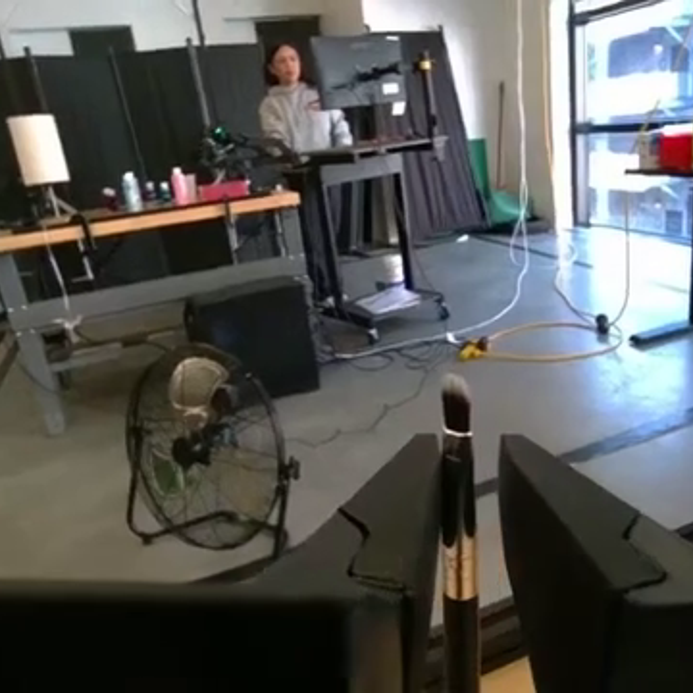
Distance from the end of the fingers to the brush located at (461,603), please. 2.4 centimeters
